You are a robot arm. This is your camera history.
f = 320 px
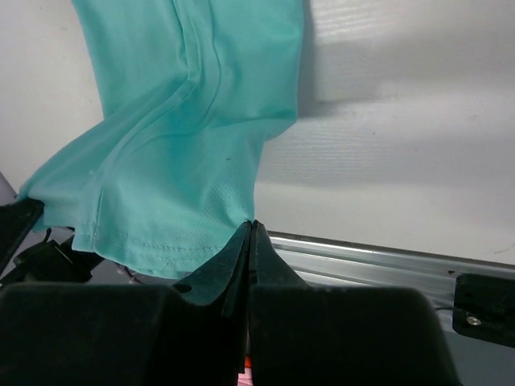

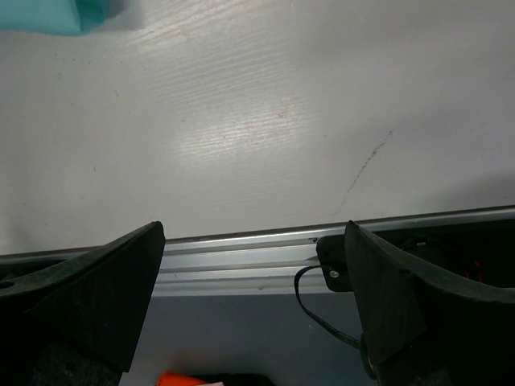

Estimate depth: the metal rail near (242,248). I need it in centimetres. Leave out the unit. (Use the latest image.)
37.3
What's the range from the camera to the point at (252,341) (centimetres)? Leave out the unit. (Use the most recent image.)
45.5
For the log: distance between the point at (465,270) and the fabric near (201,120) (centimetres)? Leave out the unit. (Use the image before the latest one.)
25.1
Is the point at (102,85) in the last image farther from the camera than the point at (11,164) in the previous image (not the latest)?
No.
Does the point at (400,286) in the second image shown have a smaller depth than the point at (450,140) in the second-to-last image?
Yes.
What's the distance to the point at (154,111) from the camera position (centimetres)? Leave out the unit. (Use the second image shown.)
31.4
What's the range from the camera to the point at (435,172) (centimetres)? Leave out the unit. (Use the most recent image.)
26.7
